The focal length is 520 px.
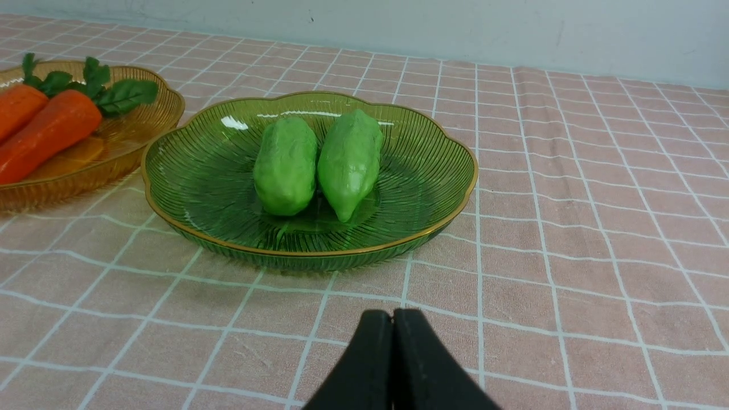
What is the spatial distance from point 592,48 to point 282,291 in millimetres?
573

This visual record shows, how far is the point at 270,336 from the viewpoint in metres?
0.300

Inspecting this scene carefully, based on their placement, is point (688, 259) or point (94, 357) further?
point (688, 259)

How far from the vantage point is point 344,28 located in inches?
28.93

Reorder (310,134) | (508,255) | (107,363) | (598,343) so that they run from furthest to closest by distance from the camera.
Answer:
(310,134)
(508,255)
(598,343)
(107,363)

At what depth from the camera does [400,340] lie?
99mm

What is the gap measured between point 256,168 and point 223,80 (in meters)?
0.288

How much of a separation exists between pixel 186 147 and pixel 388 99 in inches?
10.27

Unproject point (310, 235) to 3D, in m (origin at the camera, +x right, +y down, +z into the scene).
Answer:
(-0.048, 0.015, 0.379)

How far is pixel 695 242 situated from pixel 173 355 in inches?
14.97

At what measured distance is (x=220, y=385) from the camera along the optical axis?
0.272 meters

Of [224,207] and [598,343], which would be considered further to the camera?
[224,207]

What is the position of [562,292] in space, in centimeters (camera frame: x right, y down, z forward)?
(12.5, 5.2, 34.6)

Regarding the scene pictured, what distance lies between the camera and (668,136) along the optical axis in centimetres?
55.7

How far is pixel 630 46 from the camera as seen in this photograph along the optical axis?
685 mm

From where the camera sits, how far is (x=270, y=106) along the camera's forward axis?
18.78 inches

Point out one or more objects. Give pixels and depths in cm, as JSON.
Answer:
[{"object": "green plate", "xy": [188, 171], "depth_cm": 41.0}]

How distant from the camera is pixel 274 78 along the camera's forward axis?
63.7 centimetres
